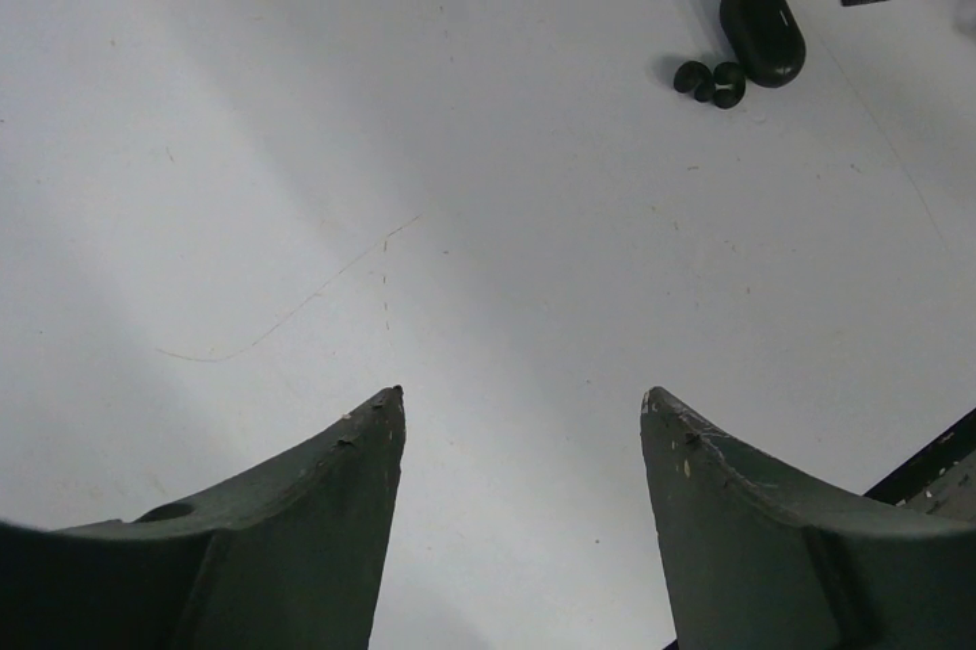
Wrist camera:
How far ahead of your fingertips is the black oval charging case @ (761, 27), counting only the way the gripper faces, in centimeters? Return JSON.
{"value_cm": 27.7}
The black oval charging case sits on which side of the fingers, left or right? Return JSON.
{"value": "right"}
